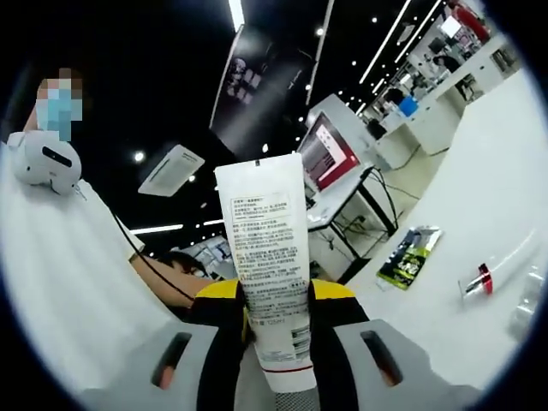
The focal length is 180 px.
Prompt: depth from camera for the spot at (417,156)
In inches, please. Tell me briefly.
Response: Seen from the camera, the spot at (417,156) lies at a depth of 106 in.

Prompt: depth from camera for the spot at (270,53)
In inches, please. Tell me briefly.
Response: Seen from the camera, the spot at (270,53) lies at a depth of 18 in.

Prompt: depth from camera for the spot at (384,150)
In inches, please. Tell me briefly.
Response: Seen from the camera, the spot at (384,150) lies at a depth of 122 in.

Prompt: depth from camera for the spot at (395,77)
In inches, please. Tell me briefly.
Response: Seen from the camera, the spot at (395,77) lies at a depth of 145 in.

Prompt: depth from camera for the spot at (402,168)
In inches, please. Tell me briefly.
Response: Seen from the camera, the spot at (402,168) lies at a depth of 117 in.

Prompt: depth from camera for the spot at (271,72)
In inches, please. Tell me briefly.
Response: Seen from the camera, the spot at (271,72) lies at a depth of 20 in.

